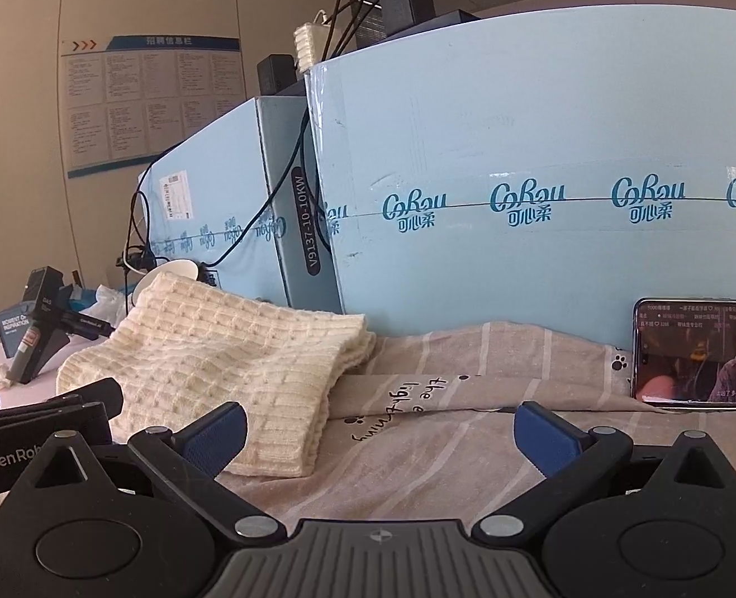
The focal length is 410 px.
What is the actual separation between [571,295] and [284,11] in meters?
3.08

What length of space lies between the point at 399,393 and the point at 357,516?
0.10 metres

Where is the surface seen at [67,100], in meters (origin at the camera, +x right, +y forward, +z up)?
(-1.504, 1.505, 0.994)

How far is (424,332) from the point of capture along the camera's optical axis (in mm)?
333

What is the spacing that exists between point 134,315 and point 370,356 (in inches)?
8.78

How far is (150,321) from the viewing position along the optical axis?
346 mm

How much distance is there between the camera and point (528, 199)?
0.26 meters

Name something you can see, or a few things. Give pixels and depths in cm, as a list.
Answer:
- sheet [447, 436]: 22.7 cm
- phone [727, 354]: 19.7 cm

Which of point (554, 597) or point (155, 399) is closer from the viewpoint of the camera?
point (554, 597)

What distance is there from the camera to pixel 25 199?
1424mm

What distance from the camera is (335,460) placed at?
0.22 metres

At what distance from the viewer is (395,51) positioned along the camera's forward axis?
0.910ft

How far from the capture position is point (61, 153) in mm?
1534

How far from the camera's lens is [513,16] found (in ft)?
0.74

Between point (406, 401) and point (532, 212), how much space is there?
15.3cm

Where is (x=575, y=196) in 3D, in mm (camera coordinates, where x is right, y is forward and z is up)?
(137, 247, 69)

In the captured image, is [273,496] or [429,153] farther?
[429,153]

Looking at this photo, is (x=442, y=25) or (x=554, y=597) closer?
(x=554, y=597)
